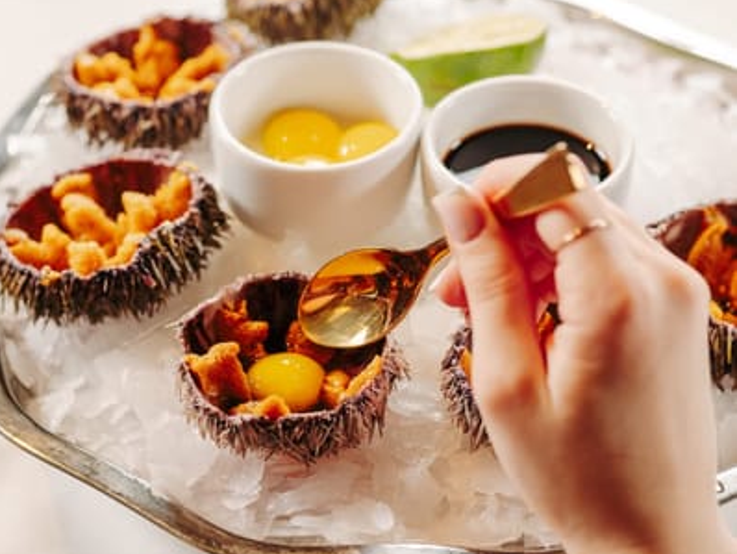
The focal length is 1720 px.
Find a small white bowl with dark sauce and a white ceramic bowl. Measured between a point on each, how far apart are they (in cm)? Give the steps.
Small white bowl with dark sauce: at (523, 130), depth ≈ 56.9 cm
White ceramic bowl: at (315, 186), depth ≈ 54.2 cm
Gap across the image ≈ 7.2 cm
Depth gap = 56.9 - 54.2 = 2.7 cm
Straight-line distance = √(gap across the image² + depth gap²) = √(7.2² + 2.7²) = 7.7 cm
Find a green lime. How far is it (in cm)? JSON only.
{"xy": [473, 52], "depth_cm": 60.1}
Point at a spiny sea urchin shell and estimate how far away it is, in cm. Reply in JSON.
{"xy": [141, 254], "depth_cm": 53.4}
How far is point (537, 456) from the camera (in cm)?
40.2
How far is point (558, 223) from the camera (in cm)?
39.7
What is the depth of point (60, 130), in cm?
62.8
